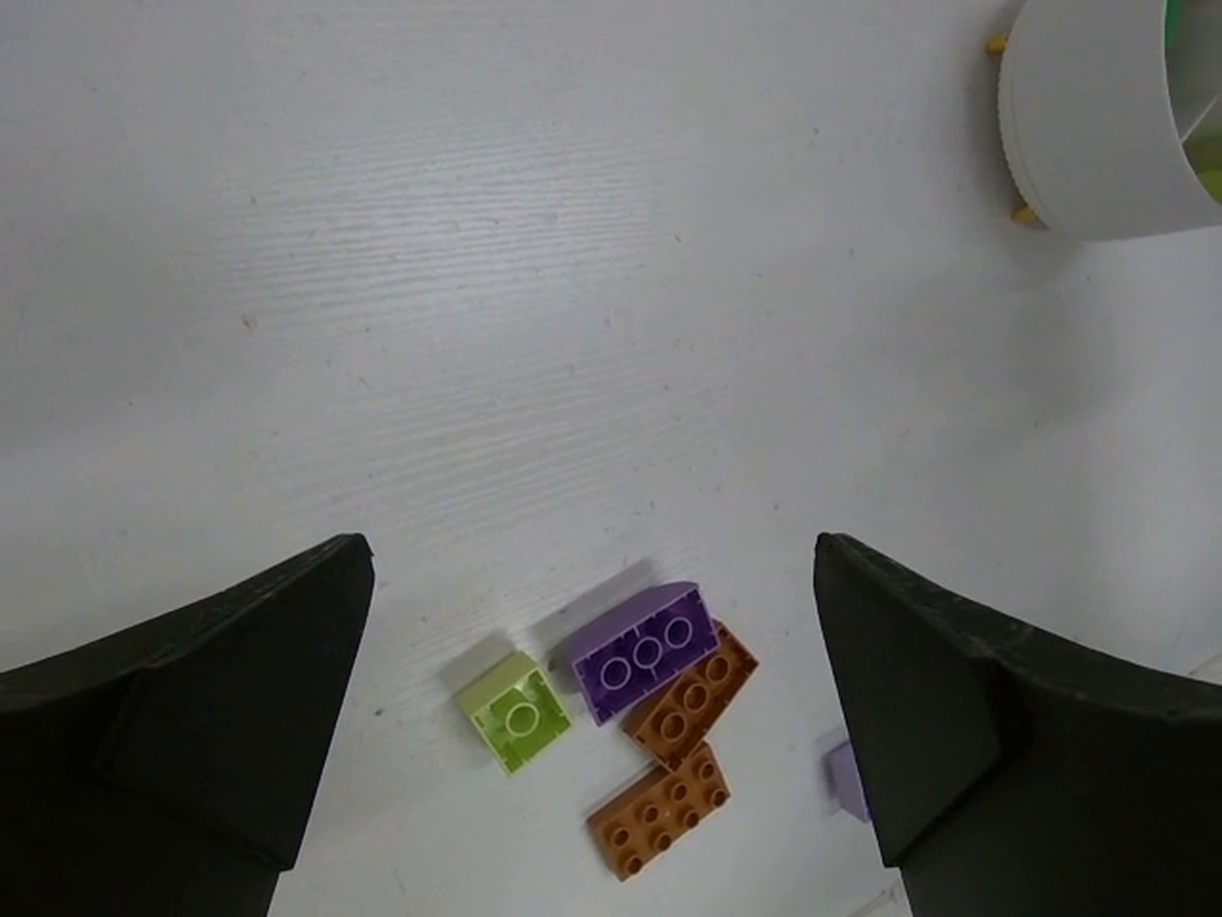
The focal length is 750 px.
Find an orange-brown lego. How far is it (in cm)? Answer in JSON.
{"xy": [638, 826], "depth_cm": 32.4}
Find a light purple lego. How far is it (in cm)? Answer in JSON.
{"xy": [837, 755], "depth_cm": 38.3}
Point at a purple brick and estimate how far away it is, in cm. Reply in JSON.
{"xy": [625, 654], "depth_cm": 30.4}
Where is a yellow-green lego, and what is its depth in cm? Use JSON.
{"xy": [510, 702], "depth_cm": 28.2}
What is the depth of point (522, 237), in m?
0.29
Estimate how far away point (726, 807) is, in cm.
35.8
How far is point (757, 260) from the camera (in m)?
0.34
